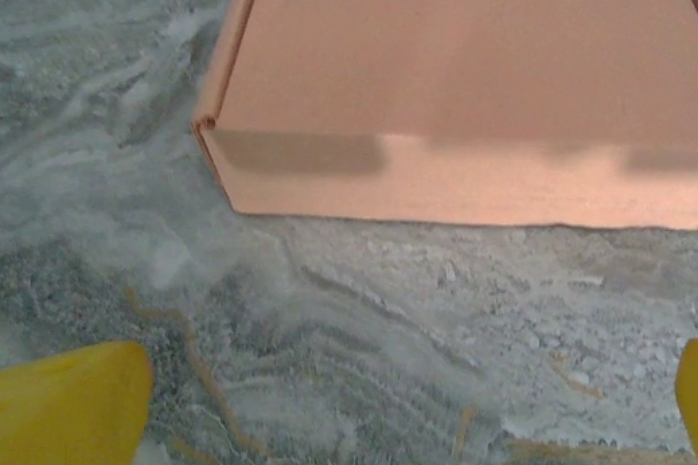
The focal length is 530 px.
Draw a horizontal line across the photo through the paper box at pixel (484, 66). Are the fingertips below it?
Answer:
yes
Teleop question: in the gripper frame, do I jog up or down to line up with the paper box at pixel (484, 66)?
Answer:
up
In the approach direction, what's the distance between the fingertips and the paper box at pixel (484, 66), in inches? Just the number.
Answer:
3.1
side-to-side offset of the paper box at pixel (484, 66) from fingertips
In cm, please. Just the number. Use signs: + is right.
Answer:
+2.1
